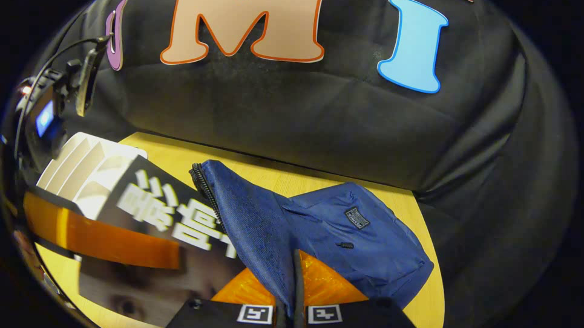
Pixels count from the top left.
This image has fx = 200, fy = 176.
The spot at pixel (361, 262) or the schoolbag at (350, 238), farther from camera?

The schoolbag at (350, 238).

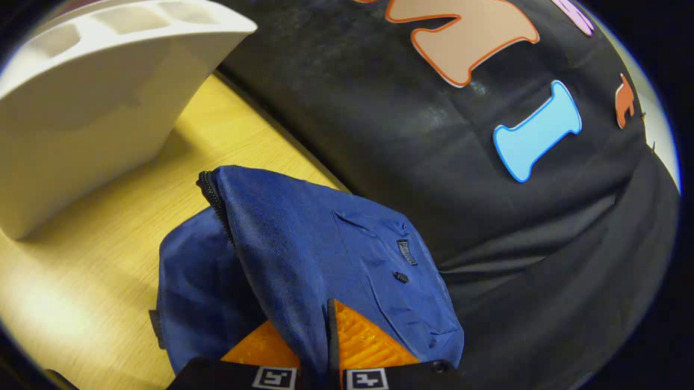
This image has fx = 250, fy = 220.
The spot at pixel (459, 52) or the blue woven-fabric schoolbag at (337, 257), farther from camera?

The spot at pixel (459, 52).

